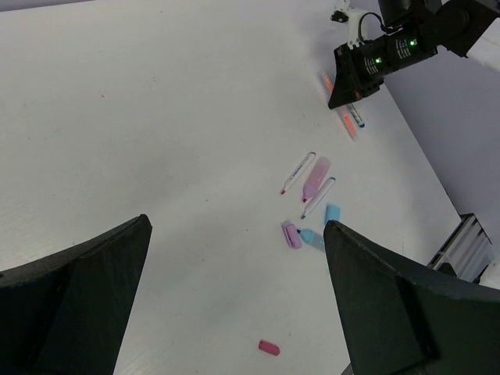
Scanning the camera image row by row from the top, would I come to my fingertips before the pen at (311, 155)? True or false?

False.

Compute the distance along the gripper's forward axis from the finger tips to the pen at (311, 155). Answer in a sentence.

Along the tool axis, the pen at (311, 155) sits beyond the tool tip by 33.1 cm.

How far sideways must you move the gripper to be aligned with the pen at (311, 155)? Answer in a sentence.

For the fingers to line up with the pen at (311, 155), the hand should shift 11.7 cm to the right.

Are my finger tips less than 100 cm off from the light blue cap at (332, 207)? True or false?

true

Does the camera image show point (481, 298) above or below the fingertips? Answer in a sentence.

Point (481, 298) appears below the fingertips in the camera image.

